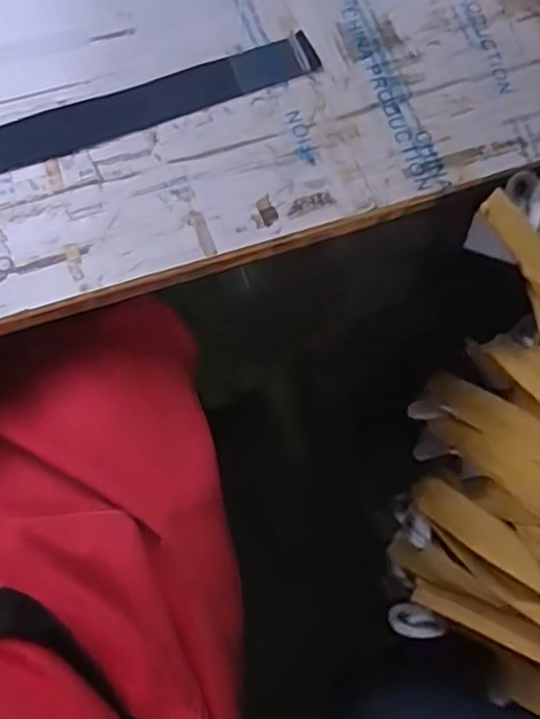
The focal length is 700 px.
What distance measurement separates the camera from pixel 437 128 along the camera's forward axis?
1.768 ft

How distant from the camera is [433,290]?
782 mm

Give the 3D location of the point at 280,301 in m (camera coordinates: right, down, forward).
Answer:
(0.012, -0.068, 0.787)

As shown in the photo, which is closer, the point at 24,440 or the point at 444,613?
the point at 24,440

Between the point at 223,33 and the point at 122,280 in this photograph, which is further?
the point at 223,33

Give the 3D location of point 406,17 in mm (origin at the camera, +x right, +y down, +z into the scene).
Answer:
(115, -288, 563)

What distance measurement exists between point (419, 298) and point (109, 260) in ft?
1.349

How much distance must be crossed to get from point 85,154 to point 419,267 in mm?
392

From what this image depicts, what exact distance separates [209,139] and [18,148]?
0.145 metres

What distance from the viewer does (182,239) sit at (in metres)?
0.501

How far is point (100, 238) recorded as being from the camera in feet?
1.630

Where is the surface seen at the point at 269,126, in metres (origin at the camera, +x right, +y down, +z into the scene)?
(-0.001, -0.183, 0.530)

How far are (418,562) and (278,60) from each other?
447 millimetres

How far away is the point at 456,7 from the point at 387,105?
11.9 cm

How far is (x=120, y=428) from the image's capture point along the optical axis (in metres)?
0.470

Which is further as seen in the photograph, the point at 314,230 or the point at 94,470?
the point at 314,230

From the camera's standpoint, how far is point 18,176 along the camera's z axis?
0.506 metres

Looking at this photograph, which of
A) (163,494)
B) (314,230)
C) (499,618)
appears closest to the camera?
(163,494)

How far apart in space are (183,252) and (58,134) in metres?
0.137

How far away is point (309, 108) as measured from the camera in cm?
53.6

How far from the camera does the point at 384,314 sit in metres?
0.808

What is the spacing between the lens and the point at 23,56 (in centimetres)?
53.3

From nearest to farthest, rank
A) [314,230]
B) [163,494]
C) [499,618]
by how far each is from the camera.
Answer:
1. [163,494]
2. [314,230]
3. [499,618]
